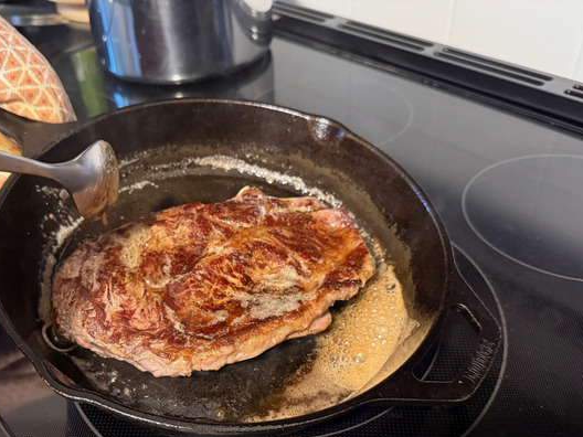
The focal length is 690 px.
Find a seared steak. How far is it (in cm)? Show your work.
Location: (209, 283)
Edges: (52, 313), (366, 249)
Span in the image = √((366 − 52)² + (313 − 249)²) = 320 px
Physical span ≈ 19.6 cm
Distance = focal length × physical span / span in the image = 690 × 19.6 / 320 = 42.3 cm
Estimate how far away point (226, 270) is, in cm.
42.1
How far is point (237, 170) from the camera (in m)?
0.533
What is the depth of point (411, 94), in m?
0.603
